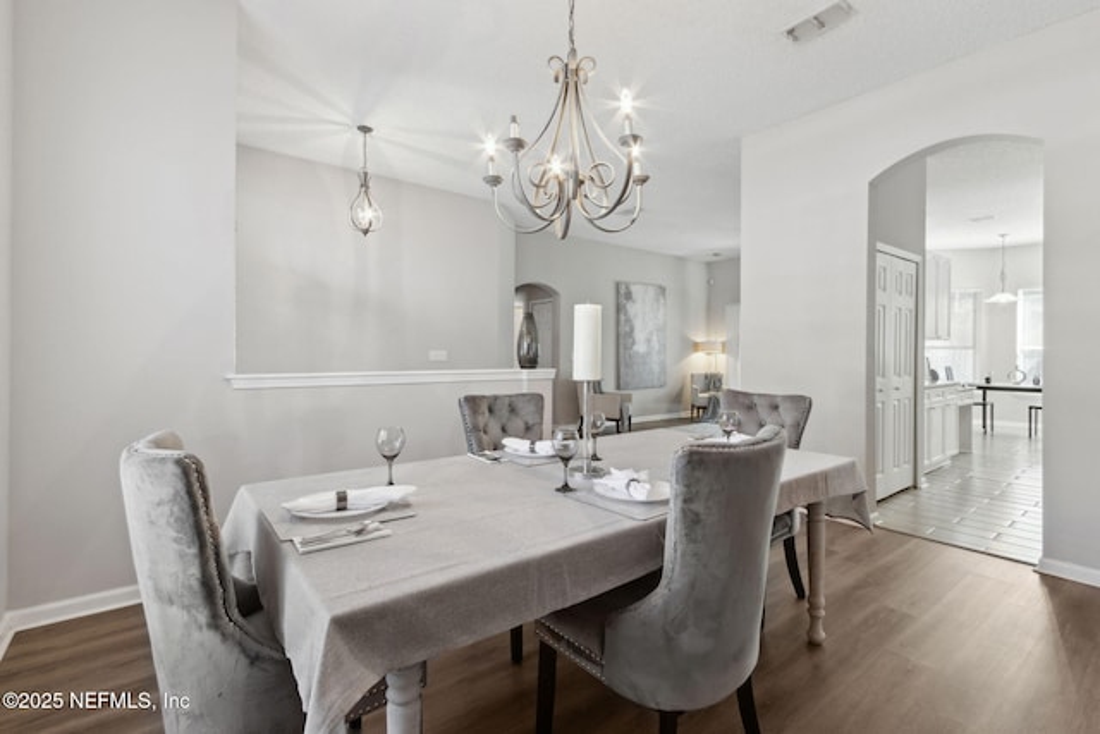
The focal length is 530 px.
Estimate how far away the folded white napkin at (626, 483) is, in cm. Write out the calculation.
Opposite edges: (591, 481), (671, 490)
Actual span ≈ 23.6 cm
Apparent span = √((671 − 591)² + (490 − 481)²) = 81 px
Distance = focal length × actual span / apparent span = 530 × 23.6 / 81 = 154.4 cm
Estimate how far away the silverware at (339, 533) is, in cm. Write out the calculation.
Opposite edges: (297, 547), (381, 526)
Actual span ≈ 20.5 cm
Apparent span = √((381 − 297)² + (547 − 526)²) = 87 px
Distance = focal length × actual span / apparent span = 530 × 20.5 / 87 = 124.9 cm
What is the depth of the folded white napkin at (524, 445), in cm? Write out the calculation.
Opposite edges: (501, 445), (553, 449)
Actual span ≈ 21.4 cm
Apparent span = √((553 − 501)² + (449 − 445)²) = 52 px
Distance = focal length × actual span / apparent span = 530 × 21.4 / 52 = 218.1 cm
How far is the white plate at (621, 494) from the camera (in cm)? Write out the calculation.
Opposite edges: (594, 491), (670, 492)
Actual span ≈ 22.4 cm
Apparent span = √((670 − 594)² + (492 − 491)²) = 76 px
Distance = focal length × actual span / apparent span = 530 × 22.4 / 76 = 156.2 cm
